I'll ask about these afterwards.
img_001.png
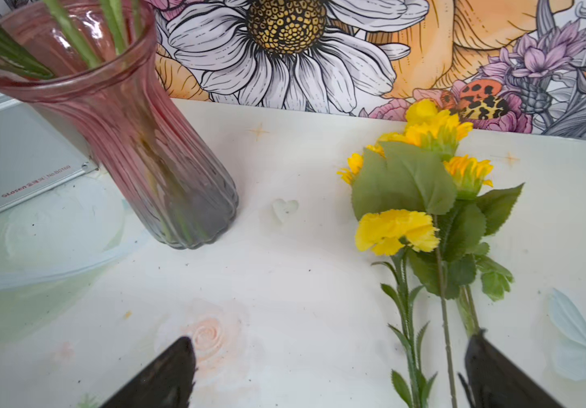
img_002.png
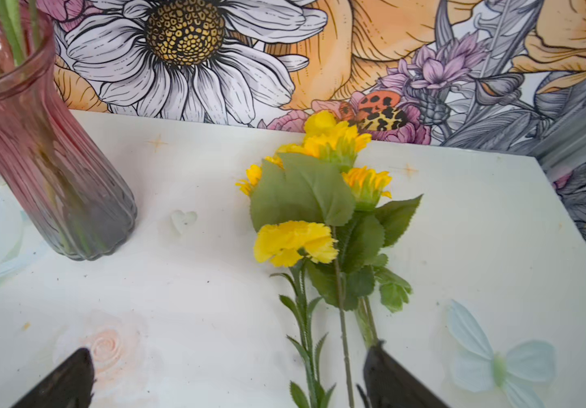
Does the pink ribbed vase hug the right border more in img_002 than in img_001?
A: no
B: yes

A

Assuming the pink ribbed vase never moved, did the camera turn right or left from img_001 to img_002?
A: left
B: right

B

